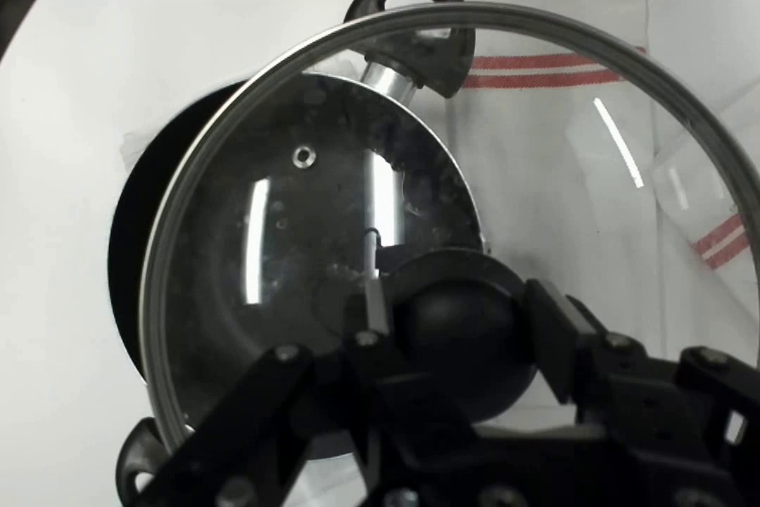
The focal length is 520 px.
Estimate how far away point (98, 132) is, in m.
0.461
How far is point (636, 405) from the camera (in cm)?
9.7
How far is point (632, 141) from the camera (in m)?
0.396
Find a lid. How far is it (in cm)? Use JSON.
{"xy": [396, 167], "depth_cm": 22.6}
